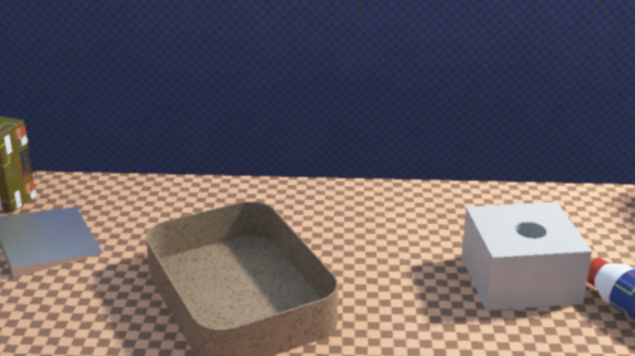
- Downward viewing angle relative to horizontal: 29 deg
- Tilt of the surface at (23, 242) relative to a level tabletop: 8 deg
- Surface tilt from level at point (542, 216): 1 deg
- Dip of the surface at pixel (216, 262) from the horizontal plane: 0 deg
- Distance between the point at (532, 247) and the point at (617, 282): 9 cm
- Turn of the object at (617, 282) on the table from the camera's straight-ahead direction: 34 deg
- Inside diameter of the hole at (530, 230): 3 cm
